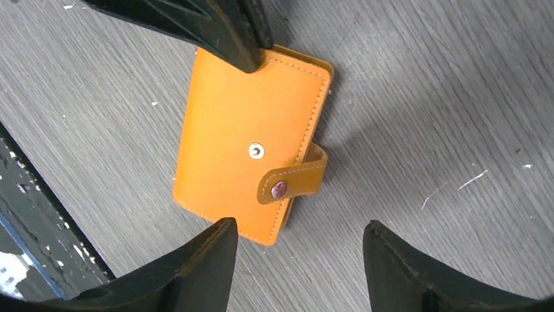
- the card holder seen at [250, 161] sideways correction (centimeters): 2.6 left
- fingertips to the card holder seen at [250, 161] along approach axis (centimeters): 5.5
